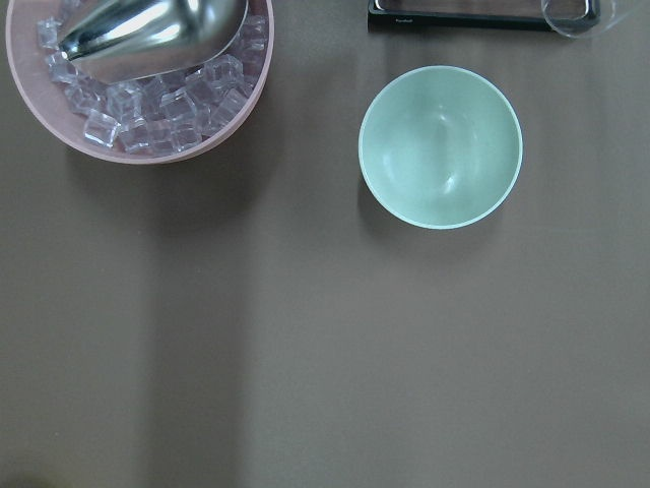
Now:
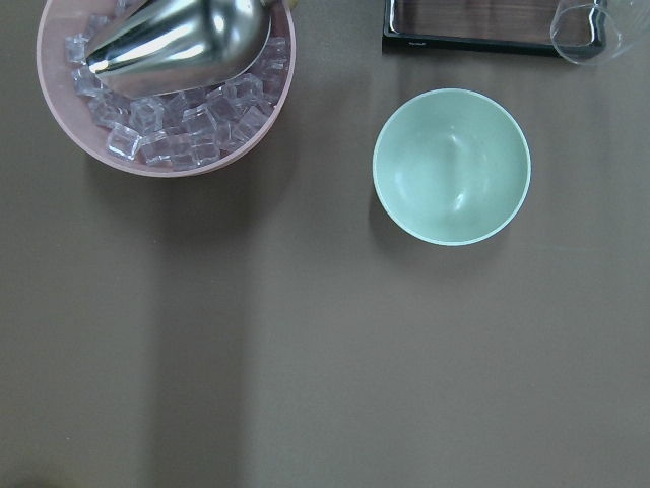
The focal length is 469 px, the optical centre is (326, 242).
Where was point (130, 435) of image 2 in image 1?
[120, 428]
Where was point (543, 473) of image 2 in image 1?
[540, 458]
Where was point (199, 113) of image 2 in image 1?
[178, 97]
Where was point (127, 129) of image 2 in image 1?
[104, 116]
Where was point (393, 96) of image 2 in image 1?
[380, 76]
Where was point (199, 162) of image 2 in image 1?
[180, 148]
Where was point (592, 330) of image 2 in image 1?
[589, 313]
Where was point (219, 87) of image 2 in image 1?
[198, 70]
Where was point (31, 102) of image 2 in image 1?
[9, 91]
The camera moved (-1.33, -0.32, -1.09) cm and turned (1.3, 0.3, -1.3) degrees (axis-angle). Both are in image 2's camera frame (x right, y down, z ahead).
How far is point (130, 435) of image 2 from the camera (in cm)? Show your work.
Match in image 1: (120, 428)
Lens distortion: small
With the camera's turn undone = (120, 428) rotated by (-1.3, -0.3, 1.3) degrees = (111, 436)
Disparity in x = 111 − 130 = -19 px
Pixels from centre = 111 − 326 = -215 px
Depth = (focal length × move right − pixels from centre × move ahead) ÷ disparity = (469 × (-1.33) − (-215) × (-1.09)) ÷ (-19) = (-623.77 − 234.35) ÷ (-19) = -858.12 ÷ (-19) = 45.2 cm
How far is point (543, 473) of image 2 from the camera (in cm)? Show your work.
Match in image 1: (540, 458)
Lens distortion: small
With the camera's turn undone = (540, 458) rotated by (-1.3, -0.3, 1.3) degrees = (534, 475)
Disparity in x = 534 − 543 = -9 px, too small to triangulate
Estimated depth ≈ 44.7 cm
